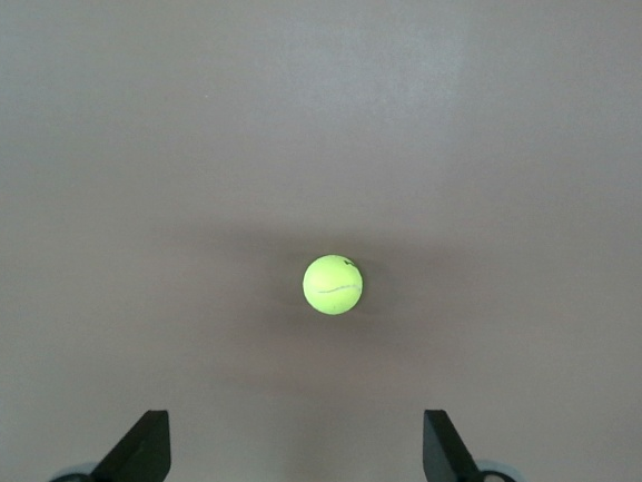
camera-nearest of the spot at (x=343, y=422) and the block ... Not in the image
viewer distance to the tennis ball ... 46.3 cm
